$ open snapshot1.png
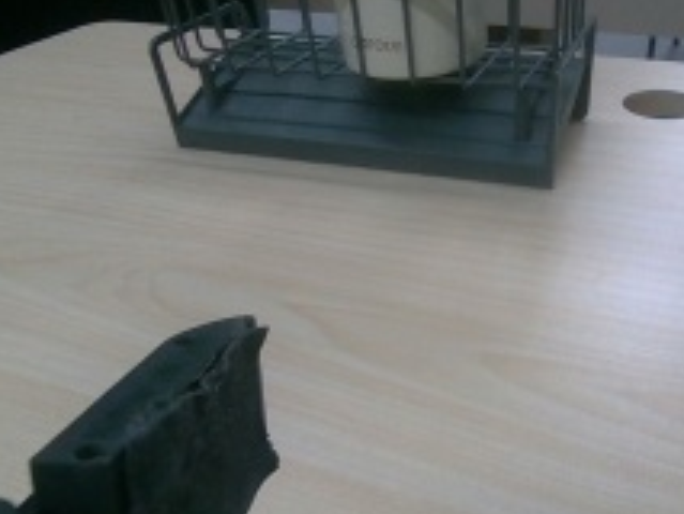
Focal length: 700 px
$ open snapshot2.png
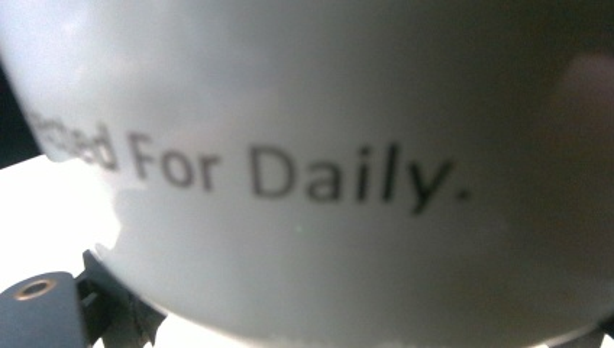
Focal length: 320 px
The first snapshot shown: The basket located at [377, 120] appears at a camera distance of 402 millimeters.
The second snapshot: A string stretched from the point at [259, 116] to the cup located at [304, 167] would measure 9 millimeters.
